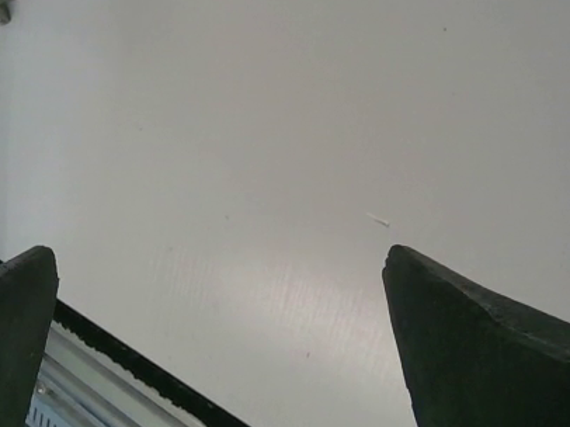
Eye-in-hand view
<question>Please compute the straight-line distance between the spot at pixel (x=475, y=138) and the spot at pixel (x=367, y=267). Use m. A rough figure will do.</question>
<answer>0.10 m.</answer>
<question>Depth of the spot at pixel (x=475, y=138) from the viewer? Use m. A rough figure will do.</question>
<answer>0.31 m.</answer>
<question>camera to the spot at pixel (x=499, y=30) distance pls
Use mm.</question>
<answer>295 mm.</answer>
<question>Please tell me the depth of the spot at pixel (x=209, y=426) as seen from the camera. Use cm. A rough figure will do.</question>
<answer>43 cm.</answer>
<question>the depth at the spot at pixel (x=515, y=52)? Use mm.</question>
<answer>292 mm.</answer>
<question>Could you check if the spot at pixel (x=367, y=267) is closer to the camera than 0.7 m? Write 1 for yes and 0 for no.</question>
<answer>1</answer>
